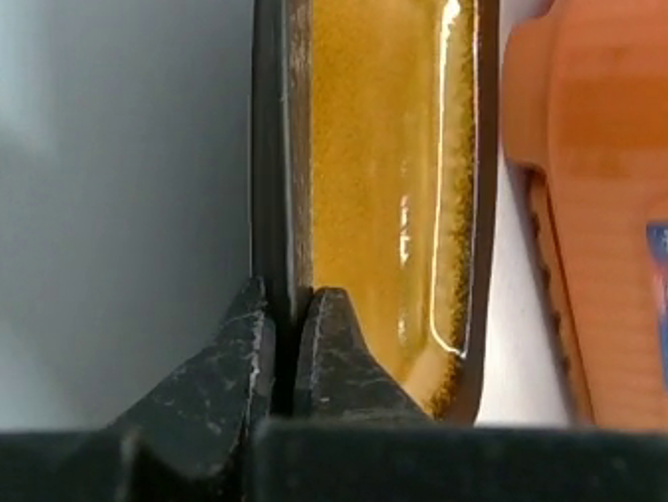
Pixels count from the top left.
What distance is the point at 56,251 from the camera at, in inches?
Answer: approx. 6.0 inches
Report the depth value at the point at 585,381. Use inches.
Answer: approx. 17.5 inches
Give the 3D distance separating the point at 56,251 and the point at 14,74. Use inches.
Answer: approx. 1.4 inches
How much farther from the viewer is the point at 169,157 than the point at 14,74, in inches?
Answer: approx. 1.4 inches
